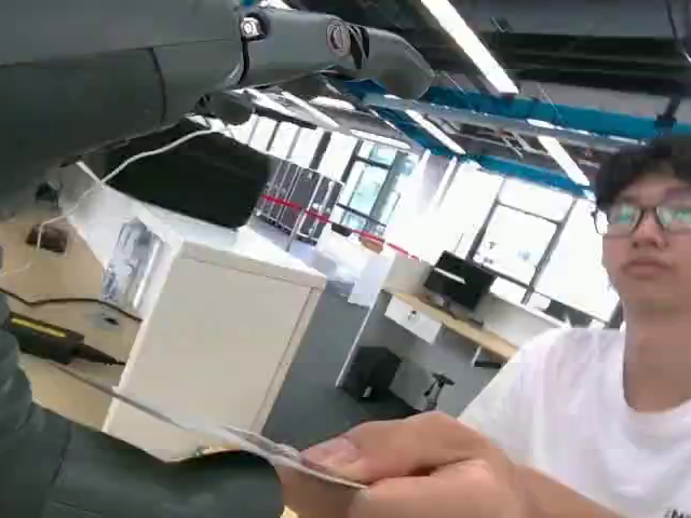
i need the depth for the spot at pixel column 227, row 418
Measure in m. 0.528 meters
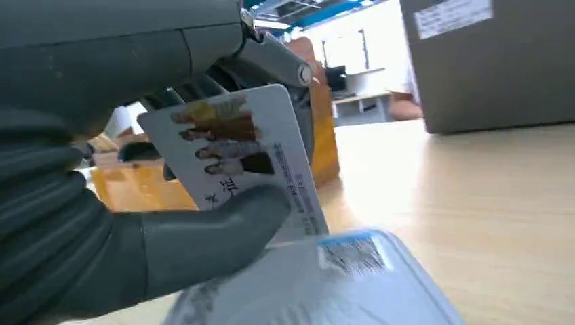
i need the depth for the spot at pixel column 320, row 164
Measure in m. 0.278 meters
